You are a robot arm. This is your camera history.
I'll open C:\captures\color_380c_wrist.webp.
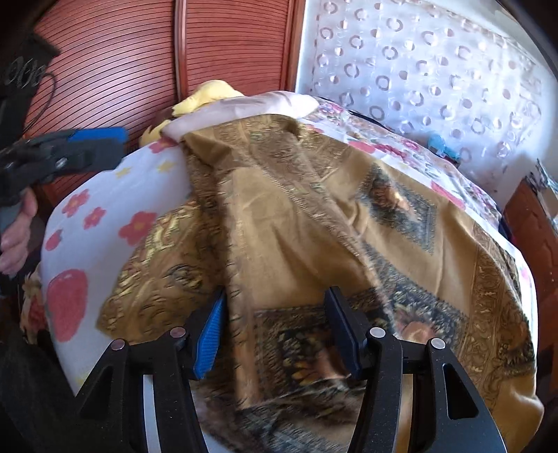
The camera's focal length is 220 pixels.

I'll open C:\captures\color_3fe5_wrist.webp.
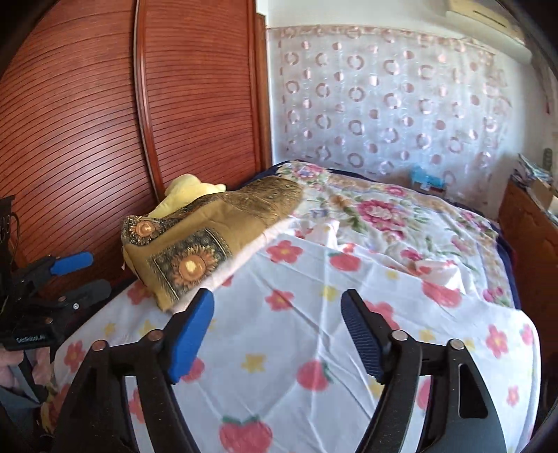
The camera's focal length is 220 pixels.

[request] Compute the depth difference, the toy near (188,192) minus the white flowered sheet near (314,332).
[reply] ~34.8 centimetres.
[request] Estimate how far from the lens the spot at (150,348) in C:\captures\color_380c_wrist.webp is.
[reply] ~6.5 centimetres.
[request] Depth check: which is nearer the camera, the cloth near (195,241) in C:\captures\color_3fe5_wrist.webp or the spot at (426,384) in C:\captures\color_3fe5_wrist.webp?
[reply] The spot at (426,384) in C:\captures\color_3fe5_wrist.webp.
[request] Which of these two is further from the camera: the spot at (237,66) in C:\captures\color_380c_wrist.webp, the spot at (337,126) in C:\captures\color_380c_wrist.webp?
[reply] The spot at (337,126) in C:\captures\color_380c_wrist.webp.
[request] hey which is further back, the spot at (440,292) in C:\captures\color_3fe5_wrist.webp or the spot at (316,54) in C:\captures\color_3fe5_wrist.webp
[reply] The spot at (316,54) in C:\captures\color_3fe5_wrist.webp.
